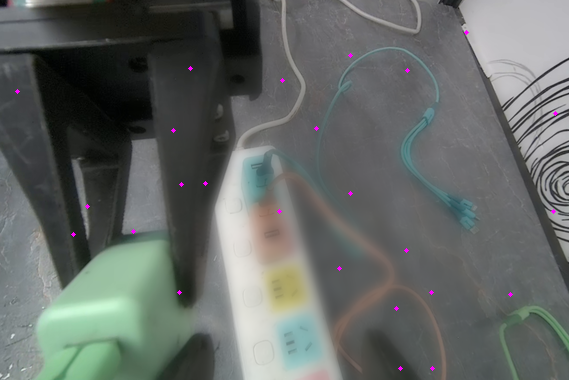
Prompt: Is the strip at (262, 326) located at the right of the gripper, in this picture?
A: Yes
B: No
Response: B

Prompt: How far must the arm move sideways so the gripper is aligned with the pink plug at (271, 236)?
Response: left by 1.4 cm

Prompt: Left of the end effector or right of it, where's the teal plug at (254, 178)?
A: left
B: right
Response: A

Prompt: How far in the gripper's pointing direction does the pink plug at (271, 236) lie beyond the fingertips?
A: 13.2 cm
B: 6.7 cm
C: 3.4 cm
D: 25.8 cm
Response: A

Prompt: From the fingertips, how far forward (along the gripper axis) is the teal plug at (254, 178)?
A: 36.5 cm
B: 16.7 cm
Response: B

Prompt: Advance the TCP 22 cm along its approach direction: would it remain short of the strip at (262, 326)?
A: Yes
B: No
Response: B

